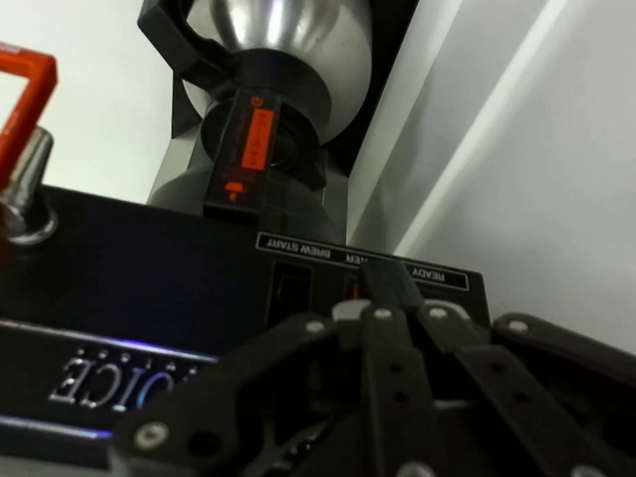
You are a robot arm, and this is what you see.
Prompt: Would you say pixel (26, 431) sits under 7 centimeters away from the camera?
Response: No

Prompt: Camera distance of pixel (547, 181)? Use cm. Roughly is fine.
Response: 31

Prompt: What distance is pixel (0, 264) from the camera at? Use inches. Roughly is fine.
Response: 6

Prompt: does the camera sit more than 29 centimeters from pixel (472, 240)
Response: Yes

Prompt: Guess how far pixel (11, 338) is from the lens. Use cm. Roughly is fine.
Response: 15

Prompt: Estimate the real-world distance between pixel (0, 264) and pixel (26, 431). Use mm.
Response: 59

